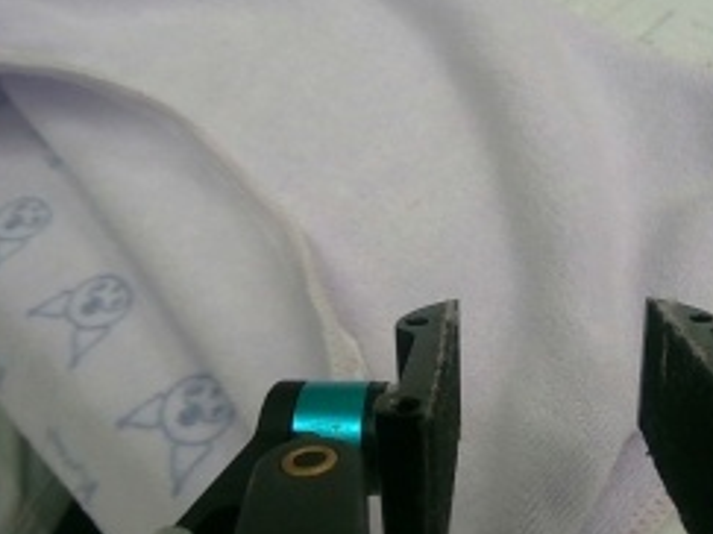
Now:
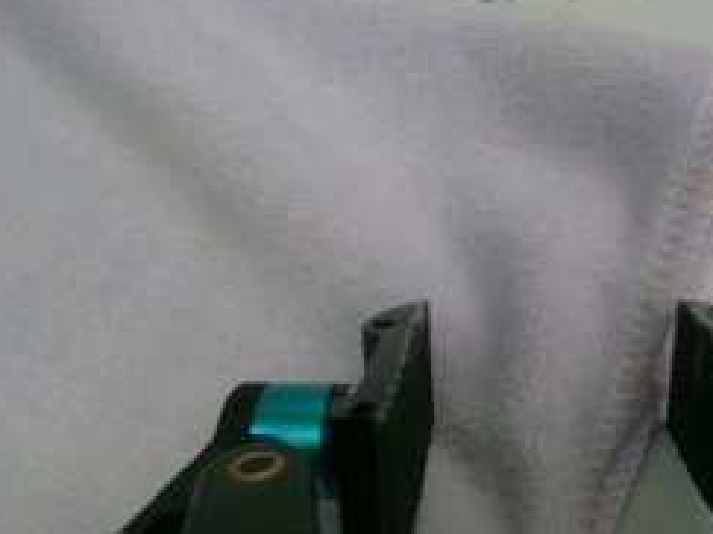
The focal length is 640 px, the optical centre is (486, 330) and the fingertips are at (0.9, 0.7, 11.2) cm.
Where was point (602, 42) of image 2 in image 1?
out of view
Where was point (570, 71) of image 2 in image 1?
out of view
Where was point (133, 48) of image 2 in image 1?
[511, 57]
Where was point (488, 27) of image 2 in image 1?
[708, 85]
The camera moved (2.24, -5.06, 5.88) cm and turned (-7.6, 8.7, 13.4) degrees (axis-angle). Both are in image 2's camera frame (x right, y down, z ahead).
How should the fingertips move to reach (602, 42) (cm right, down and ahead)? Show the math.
Match in image 1: out of view, so can't triangulate
Estimated depth ≈ 12.3 cm
Right of the camera = (x - centre x) * depth / focal length = (602 - 486) * 12.3 / 640 = 2.2 cm
Down from the camera = (y - centre y) * depth / focal length = (42 - 330) * 12.3 / 640 = -5.5 cm
Offset = (right, down, depth) - fingertips = (2.2, -5.5, 12.3) - (0.9, 0.7, 11.2) = (1.3, -6.2, 1.1) cm
If I closed now, would that point be between the fingertips? no
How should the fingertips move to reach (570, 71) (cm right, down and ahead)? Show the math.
Match in image 1: out of view, so can't triangulate
Estimated depth ≈ 12.4 cm
Right of the camera = (x - centre x) * depth / focal length = (570 - 486) * 12.4 / 640 = 1.6 cm
Down from the camera = (y - centre y) * depth / focal length = (71 - 330) * 12.4 / 640 = -5.0 cm
Offset = (right, down, depth) - fingertips = (1.6, -5.0, 12.4) - (0.9, 0.7, 11.2) = (0.7, -5.7, 1.2) cm
If I closed now, would that point be between the fingertips? no
